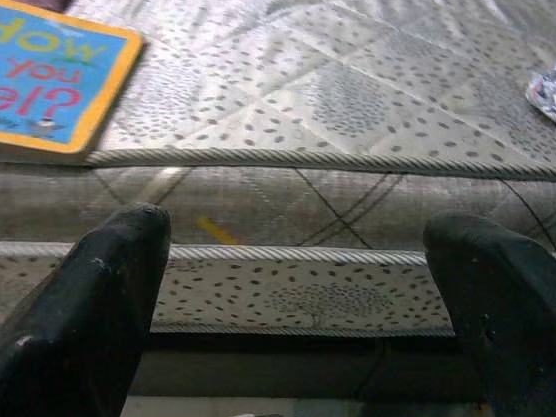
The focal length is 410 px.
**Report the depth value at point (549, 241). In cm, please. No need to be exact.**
30 centimetres.

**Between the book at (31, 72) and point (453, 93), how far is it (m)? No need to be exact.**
0.35 metres.

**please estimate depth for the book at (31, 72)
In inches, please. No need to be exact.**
12 inches.

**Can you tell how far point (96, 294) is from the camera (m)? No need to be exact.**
0.06 metres.

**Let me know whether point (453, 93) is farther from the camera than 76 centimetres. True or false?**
False.

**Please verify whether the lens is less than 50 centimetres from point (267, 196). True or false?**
True.

